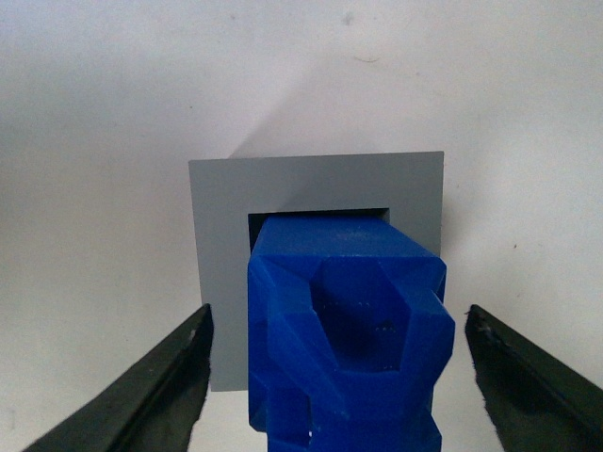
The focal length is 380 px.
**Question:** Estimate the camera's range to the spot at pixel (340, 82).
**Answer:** The spot at pixel (340, 82) sits about 20.9 cm away.

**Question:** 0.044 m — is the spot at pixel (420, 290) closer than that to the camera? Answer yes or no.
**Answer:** no

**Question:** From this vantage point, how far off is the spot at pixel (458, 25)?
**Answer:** Somewhere near 20.8 cm.

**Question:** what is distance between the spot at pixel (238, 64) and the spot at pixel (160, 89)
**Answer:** Looks like 4.5 cm.

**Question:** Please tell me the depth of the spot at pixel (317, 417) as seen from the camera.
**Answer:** Close to 6.9 cm.

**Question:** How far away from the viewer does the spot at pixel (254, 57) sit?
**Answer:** Looks like 20.4 cm.

